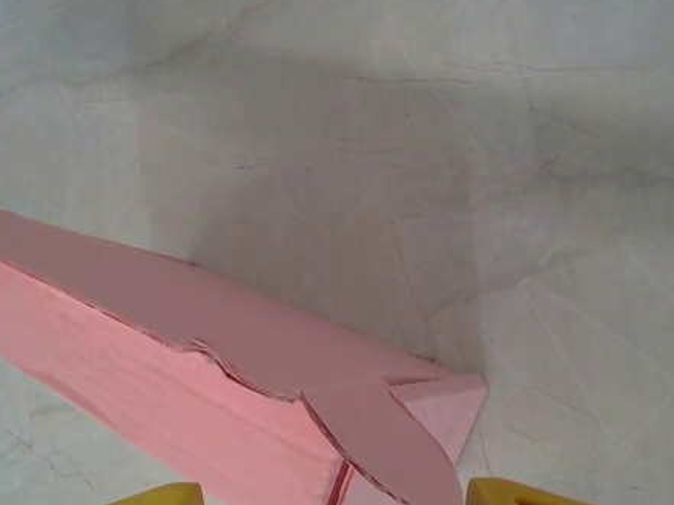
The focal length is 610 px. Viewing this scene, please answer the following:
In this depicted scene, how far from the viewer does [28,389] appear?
331 millimetres

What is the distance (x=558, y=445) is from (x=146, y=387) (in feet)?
0.463

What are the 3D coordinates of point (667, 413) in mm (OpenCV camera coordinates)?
(108, 53, 196)

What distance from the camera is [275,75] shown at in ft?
0.943

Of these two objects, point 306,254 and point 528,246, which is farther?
point 306,254

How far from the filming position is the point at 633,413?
200mm

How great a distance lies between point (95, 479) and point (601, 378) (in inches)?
9.66

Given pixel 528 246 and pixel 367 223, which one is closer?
pixel 528 246

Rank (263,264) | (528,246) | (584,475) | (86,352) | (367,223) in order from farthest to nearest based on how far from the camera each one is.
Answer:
(263,264) > (367,223) > (528,246) > (584,475) > (86,352)

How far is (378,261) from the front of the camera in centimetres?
25.0

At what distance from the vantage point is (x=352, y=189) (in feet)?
0.853

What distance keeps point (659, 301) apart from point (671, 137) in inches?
2.22

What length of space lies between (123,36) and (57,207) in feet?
0.339

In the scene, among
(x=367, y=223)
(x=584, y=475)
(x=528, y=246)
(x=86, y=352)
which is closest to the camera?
(x=86, y=352)

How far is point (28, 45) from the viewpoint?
376 millimetres

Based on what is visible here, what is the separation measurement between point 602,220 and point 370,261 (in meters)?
0.089

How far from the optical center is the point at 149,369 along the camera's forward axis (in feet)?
0.523

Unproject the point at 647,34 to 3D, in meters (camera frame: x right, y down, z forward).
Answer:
(0.109, -0.077, 0.218)

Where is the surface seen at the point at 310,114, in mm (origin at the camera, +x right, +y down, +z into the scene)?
(-12, -62, 275)

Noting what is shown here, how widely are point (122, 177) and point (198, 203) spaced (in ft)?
0.186

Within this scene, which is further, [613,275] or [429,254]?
[429,254]

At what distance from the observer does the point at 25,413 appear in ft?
1.080

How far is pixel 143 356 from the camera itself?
6.32 inches
